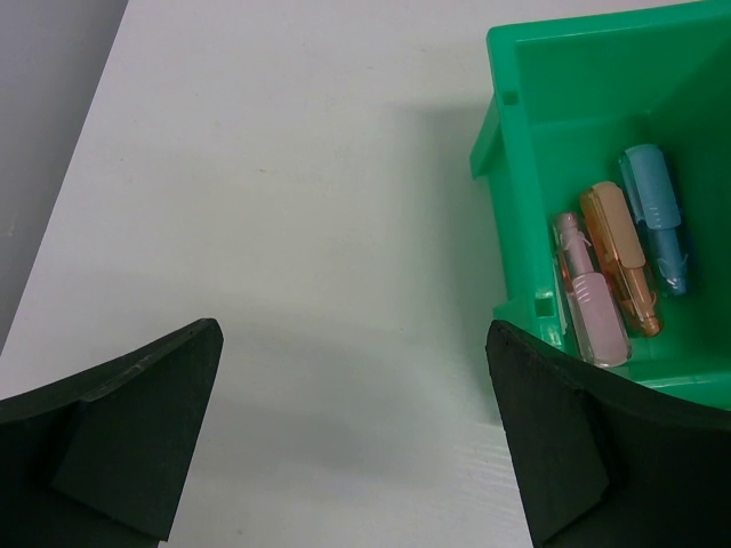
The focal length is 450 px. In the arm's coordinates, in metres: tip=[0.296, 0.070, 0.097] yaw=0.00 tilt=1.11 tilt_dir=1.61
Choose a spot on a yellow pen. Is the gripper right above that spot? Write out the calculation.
Yellow pen: at (610, 225)
Where the gripper would land: (373, 349)
Offset right in the picture ≈ 0.127 m
Offset up in the picture ≈ 0.062 m
Picture right, in the arm's axes = (cos(yaw), sin(yaw)) = (cos(0.00), sin(0.00)) = (1.000, 0.000)
Picture up, in the arm's axes = (-sin(yaw), cos(yaw)) = (0.000, 1.000)
Move = offset right × picture right + offset up × picture up = 0.127 × (1.000, 0.000) + 0.062 × (0.000, 1.000) = (0.127, 0.062) m
Goal = tip + move = (0.296, 0.070) + (0.127, 0.062) = (0.423, 0.132) m
Distance to move = √(0.127² + 0.062²) = 0.141 m
Lined up (within 0.02 m)? 0.141 ≥ 0.02, so no
